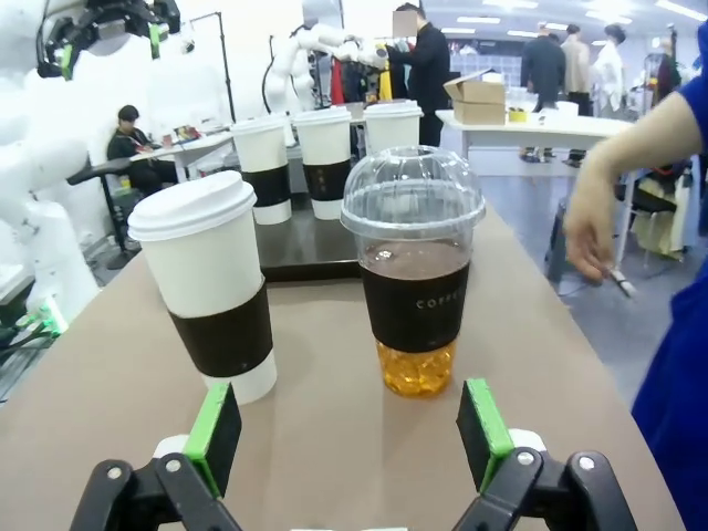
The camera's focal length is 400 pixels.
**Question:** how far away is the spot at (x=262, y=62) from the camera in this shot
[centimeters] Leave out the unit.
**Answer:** 235

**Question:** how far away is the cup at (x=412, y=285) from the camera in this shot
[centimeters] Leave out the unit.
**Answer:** 24

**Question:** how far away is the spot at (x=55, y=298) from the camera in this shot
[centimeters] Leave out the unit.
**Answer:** 61

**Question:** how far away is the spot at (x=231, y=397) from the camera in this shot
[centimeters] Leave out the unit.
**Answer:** 13

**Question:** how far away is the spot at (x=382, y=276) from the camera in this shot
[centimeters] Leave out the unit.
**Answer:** 24

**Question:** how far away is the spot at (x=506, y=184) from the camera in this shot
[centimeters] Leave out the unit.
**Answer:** 363

